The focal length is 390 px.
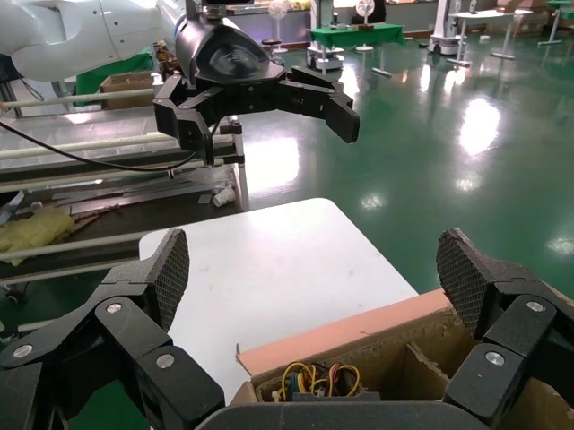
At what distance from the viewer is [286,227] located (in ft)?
3.60

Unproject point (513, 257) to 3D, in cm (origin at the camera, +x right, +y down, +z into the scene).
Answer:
(119.3, 22.5, 205.0)

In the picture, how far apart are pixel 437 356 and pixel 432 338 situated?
0.03 meters

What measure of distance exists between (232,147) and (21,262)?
3.131ft

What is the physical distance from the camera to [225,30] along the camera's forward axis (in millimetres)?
349

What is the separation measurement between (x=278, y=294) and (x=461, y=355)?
465 millimetres

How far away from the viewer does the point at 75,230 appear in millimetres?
1701

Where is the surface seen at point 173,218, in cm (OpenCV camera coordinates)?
(-50.9, 1.5, 175.2)

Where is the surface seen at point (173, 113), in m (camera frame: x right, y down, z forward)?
(-0.078, -0.070, 0.270)

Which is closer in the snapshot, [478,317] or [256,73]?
[478,317]

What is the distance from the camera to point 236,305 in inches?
33.80

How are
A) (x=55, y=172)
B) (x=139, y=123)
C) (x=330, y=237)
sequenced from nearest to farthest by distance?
1. (x=330, y=237)
2. (x=55, y=172)
3. (x=139, y=123)

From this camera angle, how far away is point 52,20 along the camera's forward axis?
511mm

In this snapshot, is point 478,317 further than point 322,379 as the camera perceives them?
No

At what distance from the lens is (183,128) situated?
0.26 meters

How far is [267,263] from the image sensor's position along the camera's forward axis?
97.1 centimetres

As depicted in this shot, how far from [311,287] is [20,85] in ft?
6.45

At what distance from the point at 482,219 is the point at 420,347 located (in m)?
2.15

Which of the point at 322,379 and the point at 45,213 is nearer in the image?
the point at 322,379

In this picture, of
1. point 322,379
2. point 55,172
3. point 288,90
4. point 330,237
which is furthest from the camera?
point 55,172

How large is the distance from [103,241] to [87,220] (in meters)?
0.29

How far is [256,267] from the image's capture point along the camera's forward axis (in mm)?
965

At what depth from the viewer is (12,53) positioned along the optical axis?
1.655ft
